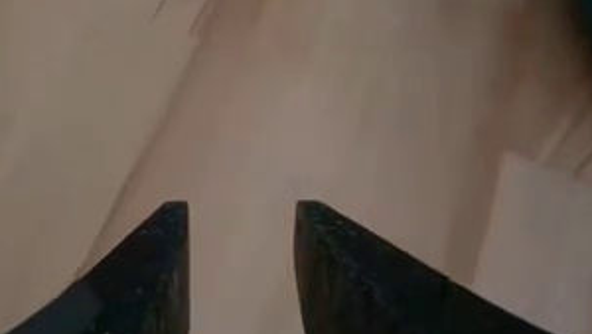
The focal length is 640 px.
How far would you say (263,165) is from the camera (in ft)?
0.87

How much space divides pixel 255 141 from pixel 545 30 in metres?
0.17

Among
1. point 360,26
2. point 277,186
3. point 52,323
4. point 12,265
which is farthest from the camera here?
point 360,26

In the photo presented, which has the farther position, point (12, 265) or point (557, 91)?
point (557, 91)

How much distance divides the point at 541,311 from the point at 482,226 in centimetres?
4.0

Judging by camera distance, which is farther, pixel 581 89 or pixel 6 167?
pixel 581 89

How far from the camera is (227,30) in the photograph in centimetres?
28.1

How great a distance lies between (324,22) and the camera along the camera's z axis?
29.7 centimetres

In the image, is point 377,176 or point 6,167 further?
point 377,176

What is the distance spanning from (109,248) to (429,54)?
0.17 meters

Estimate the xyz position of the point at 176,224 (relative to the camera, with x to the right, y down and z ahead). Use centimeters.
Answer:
(-1.8, 0.8, 9.4)

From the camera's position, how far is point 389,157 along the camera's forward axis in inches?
11.15

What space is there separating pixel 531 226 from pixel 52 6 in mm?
226

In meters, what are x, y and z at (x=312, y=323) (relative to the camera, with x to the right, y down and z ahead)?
(0.002, 0.023, 0.098)

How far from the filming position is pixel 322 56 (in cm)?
29.0

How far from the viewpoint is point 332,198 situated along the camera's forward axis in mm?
269

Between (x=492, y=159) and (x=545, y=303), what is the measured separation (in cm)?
6.3

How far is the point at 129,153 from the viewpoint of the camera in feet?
0.82

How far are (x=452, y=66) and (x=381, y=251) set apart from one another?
0.779ft

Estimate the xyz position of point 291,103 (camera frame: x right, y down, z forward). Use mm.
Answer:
(-3, -27, 277)

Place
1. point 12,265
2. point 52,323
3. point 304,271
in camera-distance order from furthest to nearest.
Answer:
point 12,265 > point 304,271 > point 52,323

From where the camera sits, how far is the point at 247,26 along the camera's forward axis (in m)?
0.28

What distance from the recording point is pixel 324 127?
27.9 centimetres
